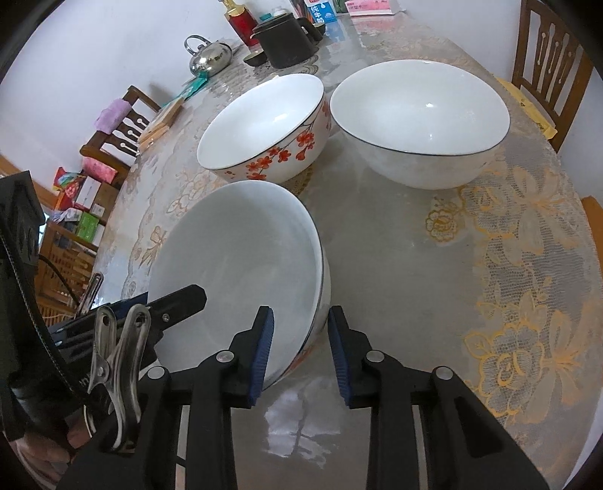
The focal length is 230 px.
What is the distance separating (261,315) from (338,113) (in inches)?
5.17

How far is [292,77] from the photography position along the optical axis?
6.92 inches

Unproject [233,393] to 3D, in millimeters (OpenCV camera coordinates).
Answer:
(-22, 45, 62)

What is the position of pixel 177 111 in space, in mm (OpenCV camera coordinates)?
(-353, -398, 492)

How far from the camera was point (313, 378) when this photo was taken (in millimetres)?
137

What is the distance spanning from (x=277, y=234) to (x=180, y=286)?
8.2 centimetres

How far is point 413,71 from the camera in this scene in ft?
0.43

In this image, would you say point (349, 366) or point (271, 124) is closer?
point (349, 366)

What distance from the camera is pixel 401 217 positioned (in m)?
0.15

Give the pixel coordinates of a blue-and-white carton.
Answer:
[322,11]

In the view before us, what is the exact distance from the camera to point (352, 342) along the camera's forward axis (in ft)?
0.28

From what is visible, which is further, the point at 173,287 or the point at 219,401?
the point at 173,287

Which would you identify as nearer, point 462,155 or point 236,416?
point 462,155

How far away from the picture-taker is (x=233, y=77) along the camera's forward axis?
0.44 m

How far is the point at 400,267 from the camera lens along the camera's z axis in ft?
0.47

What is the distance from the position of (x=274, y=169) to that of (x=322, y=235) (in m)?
0.06

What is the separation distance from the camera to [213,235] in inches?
6.27

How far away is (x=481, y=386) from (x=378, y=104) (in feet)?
0.71
